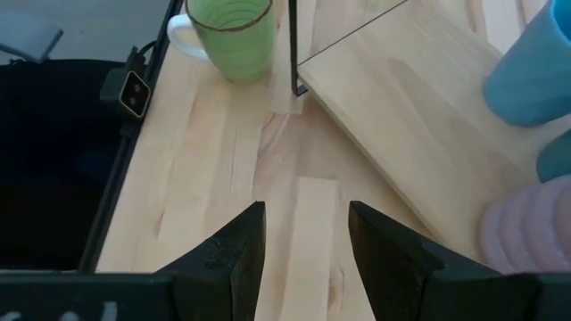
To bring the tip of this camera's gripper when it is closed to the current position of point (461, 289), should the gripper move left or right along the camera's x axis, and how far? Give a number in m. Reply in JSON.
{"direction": "right", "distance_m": 0.020}

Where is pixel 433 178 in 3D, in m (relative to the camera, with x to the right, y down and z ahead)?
(0.142, 0.016, 0.273)

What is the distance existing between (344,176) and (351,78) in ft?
0.35

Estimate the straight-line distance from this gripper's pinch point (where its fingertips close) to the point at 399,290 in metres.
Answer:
0.04

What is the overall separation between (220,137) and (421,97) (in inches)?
8.96

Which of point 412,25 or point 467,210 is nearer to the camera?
point 467,210

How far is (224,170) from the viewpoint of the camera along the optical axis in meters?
0.33

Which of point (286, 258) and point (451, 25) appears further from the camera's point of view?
point (451, 25)

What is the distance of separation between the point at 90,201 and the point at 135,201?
0.406ft

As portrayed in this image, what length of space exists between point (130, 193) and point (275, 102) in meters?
0.20

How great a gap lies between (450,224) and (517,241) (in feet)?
0.19

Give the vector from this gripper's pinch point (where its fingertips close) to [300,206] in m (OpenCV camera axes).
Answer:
(0.008, 0.029, 0.203)

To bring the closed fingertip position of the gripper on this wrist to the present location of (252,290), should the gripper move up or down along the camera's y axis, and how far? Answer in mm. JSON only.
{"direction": "down", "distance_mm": 18}

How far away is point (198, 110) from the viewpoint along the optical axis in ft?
1.18

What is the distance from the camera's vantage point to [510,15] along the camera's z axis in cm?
39.0

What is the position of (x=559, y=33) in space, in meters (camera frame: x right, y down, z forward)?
(0.201, -0.094, 0.209)

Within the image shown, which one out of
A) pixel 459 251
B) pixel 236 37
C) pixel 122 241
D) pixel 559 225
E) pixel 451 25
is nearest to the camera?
pixel 559 225

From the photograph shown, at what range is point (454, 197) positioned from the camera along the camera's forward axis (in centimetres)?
26.6

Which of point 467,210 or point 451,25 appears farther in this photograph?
point 451,25

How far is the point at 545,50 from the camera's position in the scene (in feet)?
0.72

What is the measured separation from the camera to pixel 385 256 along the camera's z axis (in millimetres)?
76

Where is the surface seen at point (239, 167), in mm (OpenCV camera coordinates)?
(-50, 6, 331)

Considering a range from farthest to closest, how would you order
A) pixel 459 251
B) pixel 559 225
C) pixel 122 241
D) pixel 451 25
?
pixel 451 25 → pixel 122 241 → pixel 459 251 → pixel 559 225

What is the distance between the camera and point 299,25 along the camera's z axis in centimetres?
40.1

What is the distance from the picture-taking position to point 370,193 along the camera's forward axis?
0.31 m

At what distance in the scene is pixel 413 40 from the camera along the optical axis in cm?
32.9

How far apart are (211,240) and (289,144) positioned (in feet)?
0.88
